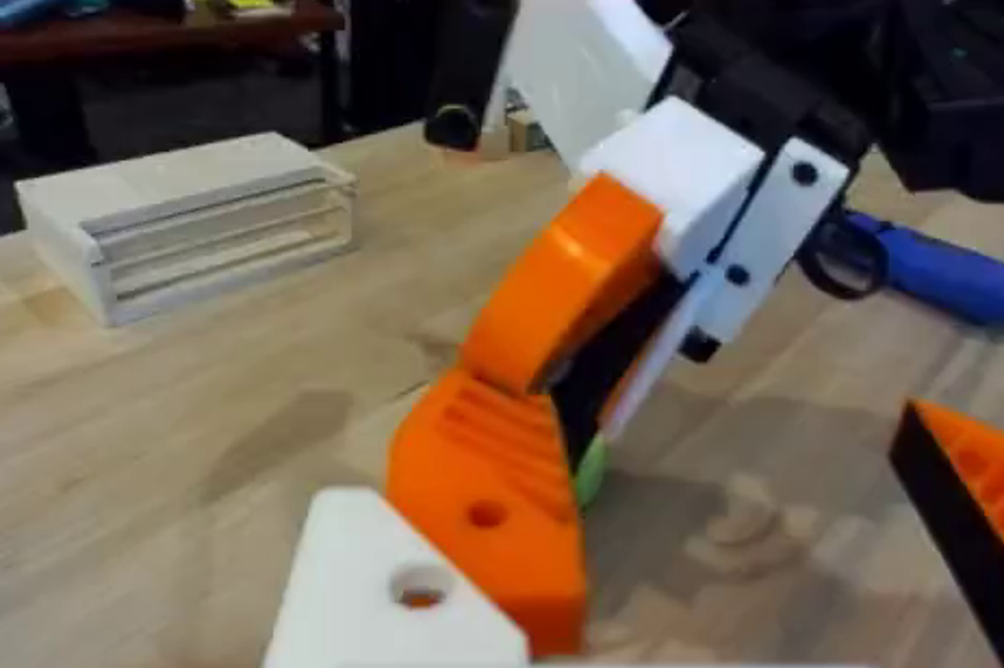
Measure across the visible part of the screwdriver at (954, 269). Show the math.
Actual span ≈ 4.7 cm
Edge pixels: (939, 308), (963, 247)
Span in pixels = √((963 − 939)² + (308 − 247)²) = 66 px
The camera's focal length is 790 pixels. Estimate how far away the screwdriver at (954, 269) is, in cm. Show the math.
Distance = focal length × actual span ÷ span in pixels = 790 × 4.7 ÷ 66 = 56.3 cm
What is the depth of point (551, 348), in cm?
17.1
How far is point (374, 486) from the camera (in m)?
0.390
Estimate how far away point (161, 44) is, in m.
1.317
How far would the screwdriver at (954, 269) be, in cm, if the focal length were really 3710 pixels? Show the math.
Distance = focal length × actual span ÷ span in pixels = 3710 × 4.7 ÷ 66 = 264.2 cm
